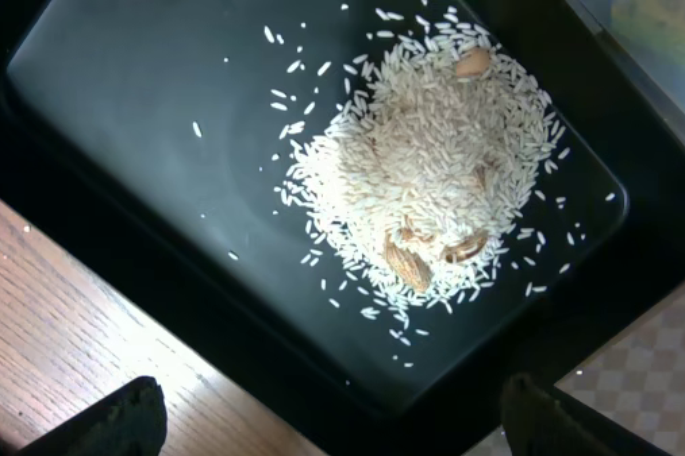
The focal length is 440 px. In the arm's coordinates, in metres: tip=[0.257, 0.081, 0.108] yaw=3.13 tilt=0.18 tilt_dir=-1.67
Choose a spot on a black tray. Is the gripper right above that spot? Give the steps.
Black tray: at (10, 116)
Spot straight below the gripper: (325, 248)
Gap right in the image ≈ -0.139 m
Gap up in the image ≈ 0.058 m
Image right, in the arm's axes = (cos(yaw), sin(yaw)) = (cos(3.13), sin(3.13)) = (-1.000, 0.012)
Image up, in the arm's axes = (-sin(yaw), cos(yaw)) = (-0.012, -1.000)
Move = gap right × image right + gap up × image up = -0.139 × (-1.000, 0.012) + 0.058 × (-0.012, -1.000) = (0.138, -0.060) m
Target = tip + move = (0.257, 0.081) + (0.138, -0.060) = (0.395, 0.021) m
Length of the move = √(0.138² + (-0.060)²) = 0.150 m
Lined up (within 0.02 m)? 0.150 ≥ 0.02, so no
